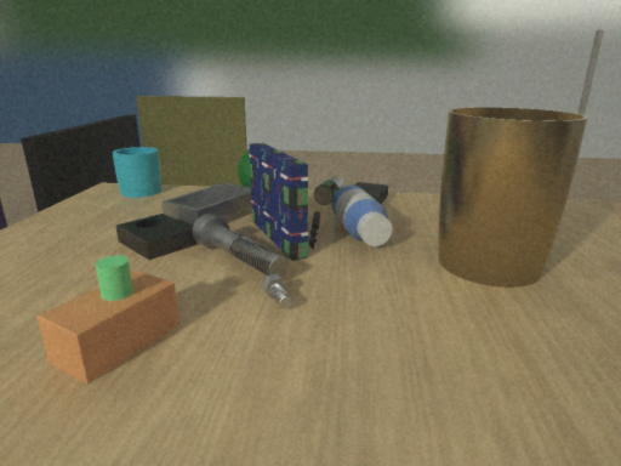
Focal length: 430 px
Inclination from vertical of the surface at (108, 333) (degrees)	0
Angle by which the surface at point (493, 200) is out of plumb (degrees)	2
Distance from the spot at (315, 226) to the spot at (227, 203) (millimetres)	103
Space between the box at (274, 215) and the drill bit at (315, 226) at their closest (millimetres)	11
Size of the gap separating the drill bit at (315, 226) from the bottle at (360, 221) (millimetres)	16
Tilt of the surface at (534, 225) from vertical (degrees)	3
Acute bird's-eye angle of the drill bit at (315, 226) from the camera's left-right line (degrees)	86
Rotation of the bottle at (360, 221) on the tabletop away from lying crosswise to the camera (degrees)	78
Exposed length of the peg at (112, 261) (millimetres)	22
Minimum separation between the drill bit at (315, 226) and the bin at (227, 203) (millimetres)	70
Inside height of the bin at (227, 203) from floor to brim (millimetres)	21
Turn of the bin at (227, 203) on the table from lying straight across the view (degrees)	57
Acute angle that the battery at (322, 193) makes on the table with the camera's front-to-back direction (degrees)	21
